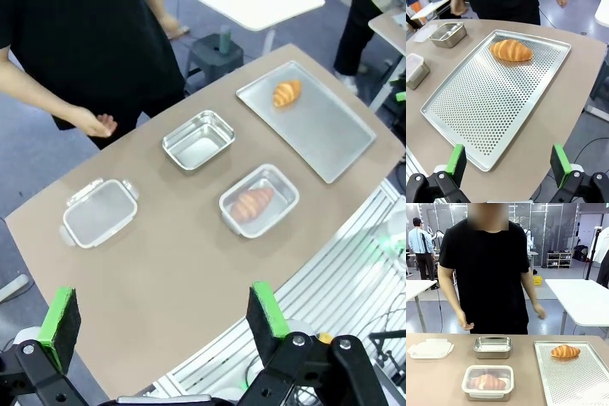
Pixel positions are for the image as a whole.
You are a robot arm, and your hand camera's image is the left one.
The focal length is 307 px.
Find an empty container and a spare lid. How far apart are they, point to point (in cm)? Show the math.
Empty container: at (198, 139), depth ≈ 87.1 cm
Spare lid: at (98, 212), depth ≈ 80.0 cm
Difference in the image plane ≈ 34.3 cm
Depth difference = 87.1 - 80.0 = 7.1 cm
Distance = sqrt(difference in the image plane^2 + depth difference^2) = sqrt(34.3^2 + 7.1^2) = 35.0 cm
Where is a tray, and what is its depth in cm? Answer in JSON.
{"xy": [316, 118], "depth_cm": 87.5}
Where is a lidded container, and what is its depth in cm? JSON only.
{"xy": [259, 202], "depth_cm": 78.0}
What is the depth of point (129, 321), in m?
0.702
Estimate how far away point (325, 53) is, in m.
2.191
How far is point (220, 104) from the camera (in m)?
0.911
